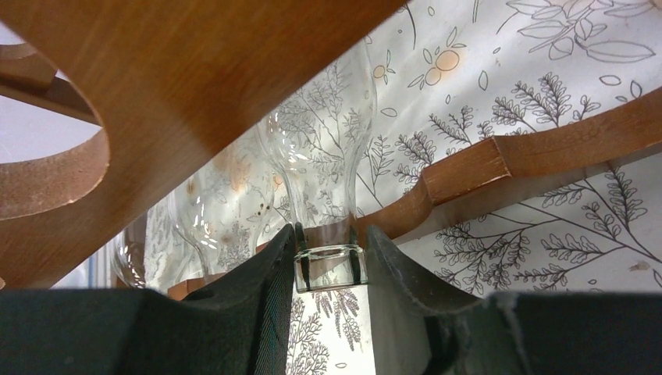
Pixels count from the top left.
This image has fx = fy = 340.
**What depth would a depth sensor at the camera report for point column 428, row 163? Report lengths in cm. Return JSON.**
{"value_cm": 16.6}

**Does point column 592, row 298 lie farther from the camera than point column 260, row 290? Return JSON.**
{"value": false}

**Point column 553, row 182 from point column 534, row 40, distance? Report lengths in cm. Return JSON.**
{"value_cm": 7.0}

**Is point column 534, row 40 at a shallower depth than point column 320, row 347? Return JSON.**
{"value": true}

**How far off is point column 417, row 176 from whoever took this picture? Report lengths in cm. Return JSON.**
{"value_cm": 16.9}

**Is distance camera to point column 553, row 182 smaller than 5 cm? Return JSON.**
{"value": false}

**Work out how far point column 592, row 298 is from point column 320, row 347. Report lengths in cm. Return JSON.**
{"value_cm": 17.1}

